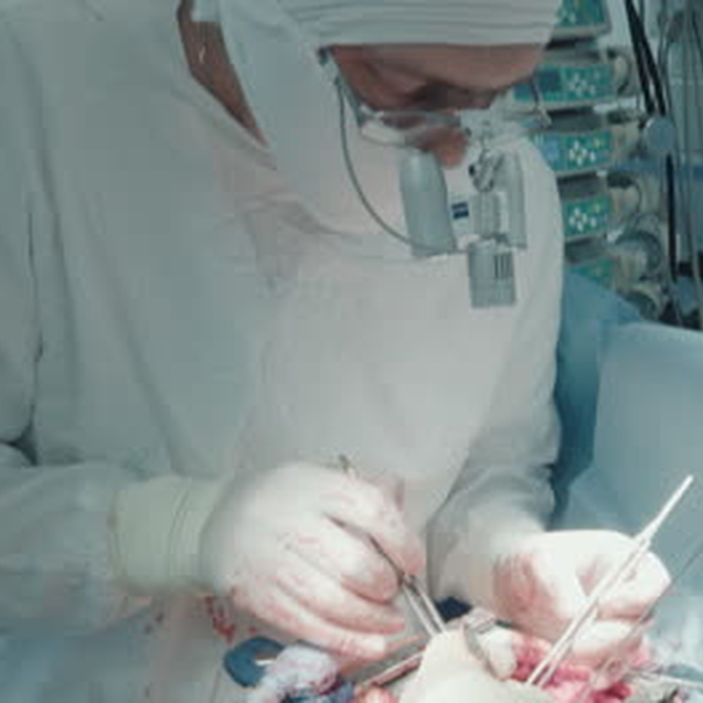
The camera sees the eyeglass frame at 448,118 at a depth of 800 mm.
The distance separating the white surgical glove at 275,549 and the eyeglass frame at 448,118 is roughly 294 mm.
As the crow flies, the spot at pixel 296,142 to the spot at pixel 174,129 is 97 mm.
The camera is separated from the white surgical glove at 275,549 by 800 mm.
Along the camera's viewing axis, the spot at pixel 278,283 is 893 mm out.
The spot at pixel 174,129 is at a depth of 853 mm.
